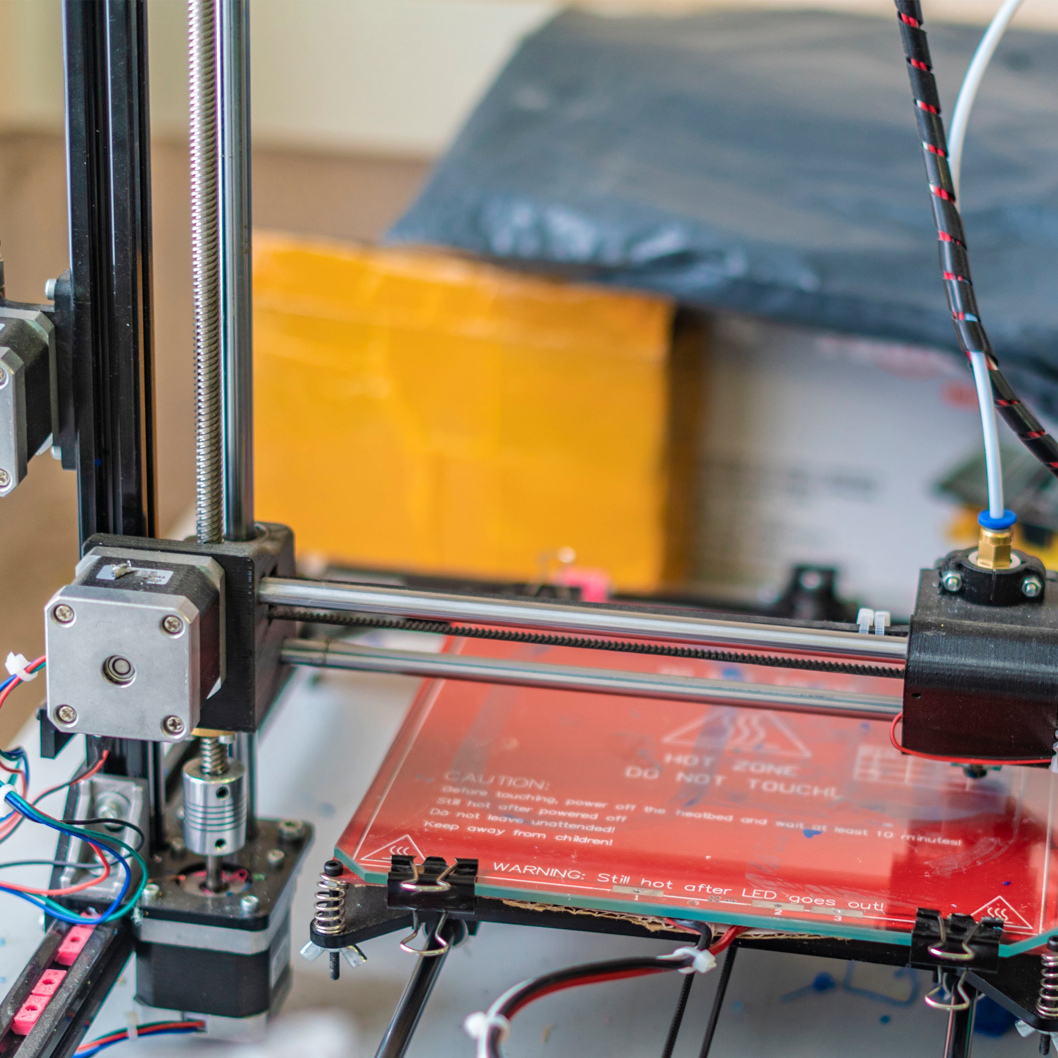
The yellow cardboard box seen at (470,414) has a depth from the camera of 1133 millimetres.
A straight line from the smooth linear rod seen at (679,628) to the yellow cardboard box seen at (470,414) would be 418 millimetres long.
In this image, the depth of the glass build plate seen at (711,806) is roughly 796 millimetres.
